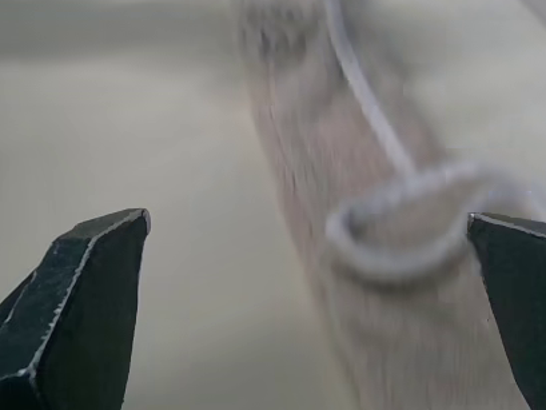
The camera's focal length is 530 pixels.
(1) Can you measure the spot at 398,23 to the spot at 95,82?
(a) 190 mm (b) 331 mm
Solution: (a)
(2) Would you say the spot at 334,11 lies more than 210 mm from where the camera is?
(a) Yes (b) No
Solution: (a)
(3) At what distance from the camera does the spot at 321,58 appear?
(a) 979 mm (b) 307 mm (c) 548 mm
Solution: (b)
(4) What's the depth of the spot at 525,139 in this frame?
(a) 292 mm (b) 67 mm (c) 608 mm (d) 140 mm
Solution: (a)
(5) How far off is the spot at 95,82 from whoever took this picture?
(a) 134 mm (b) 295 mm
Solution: (b)
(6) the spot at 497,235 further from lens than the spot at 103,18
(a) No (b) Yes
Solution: (a)
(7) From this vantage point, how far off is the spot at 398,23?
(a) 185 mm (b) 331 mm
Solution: (b)
